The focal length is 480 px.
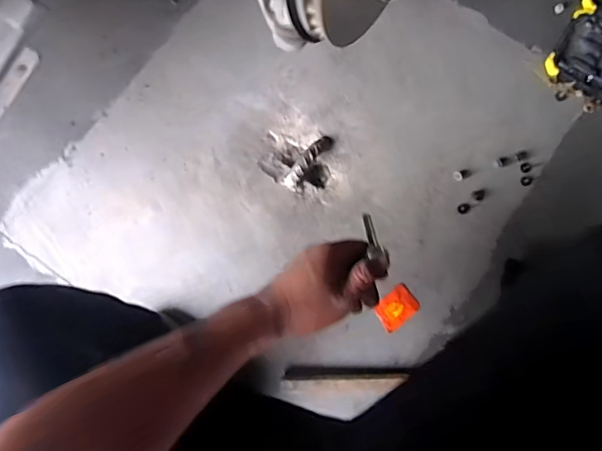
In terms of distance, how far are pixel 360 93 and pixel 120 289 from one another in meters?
0.560

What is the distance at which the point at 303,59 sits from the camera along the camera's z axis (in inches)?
37.31

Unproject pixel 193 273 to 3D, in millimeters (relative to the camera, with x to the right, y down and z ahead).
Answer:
(-188, 85, 911)

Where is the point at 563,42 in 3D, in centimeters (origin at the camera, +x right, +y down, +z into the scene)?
(50.8, -35.4, 85.0)

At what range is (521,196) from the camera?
838mm

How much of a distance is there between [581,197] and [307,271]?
1.821 feet

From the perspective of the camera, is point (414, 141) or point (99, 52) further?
point (99, 52)

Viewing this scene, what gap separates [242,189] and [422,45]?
434 millimetres

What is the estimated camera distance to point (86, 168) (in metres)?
0.950

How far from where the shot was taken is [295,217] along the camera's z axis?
0.914 metres

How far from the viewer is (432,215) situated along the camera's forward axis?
2.880 ft

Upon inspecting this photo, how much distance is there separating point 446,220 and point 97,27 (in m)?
0.753

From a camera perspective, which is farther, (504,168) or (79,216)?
(79,216)

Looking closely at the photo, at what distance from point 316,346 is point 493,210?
1.330 feet

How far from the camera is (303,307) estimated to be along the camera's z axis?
0.443 m

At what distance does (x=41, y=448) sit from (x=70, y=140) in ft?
2.545

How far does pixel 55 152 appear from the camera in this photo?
988 mm

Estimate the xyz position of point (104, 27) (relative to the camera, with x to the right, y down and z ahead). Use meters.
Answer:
(-0.368, -0.380, 0.961)

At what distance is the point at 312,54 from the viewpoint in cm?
94.8

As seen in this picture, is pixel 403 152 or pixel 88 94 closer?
pixel 403 152

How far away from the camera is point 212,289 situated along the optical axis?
0.899 meters
